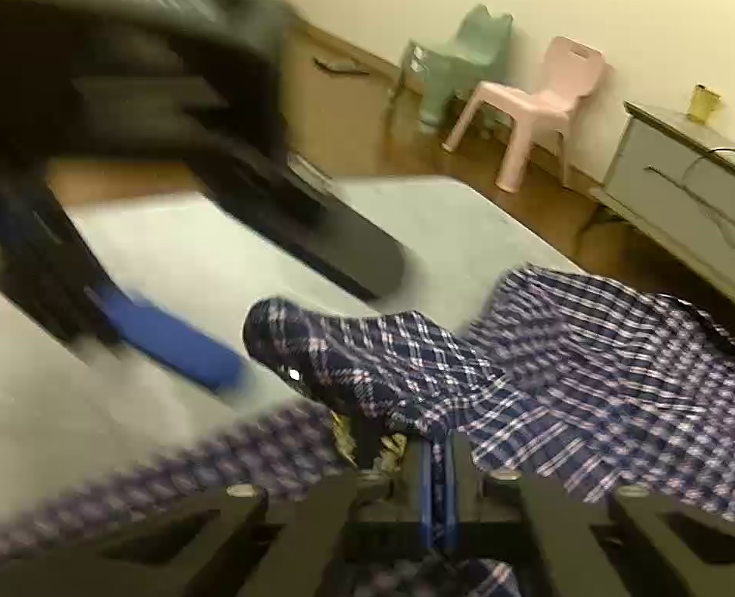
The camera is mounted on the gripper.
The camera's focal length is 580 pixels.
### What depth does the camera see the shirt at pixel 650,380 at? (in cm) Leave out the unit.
31.8

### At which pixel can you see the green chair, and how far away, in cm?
463,54, 207.1 centimeters

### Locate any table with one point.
184,271

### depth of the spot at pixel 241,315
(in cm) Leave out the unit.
30.7

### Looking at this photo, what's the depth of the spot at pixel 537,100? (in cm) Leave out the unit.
181.9

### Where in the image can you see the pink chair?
541,108

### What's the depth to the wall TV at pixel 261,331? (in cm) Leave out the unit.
not in frame

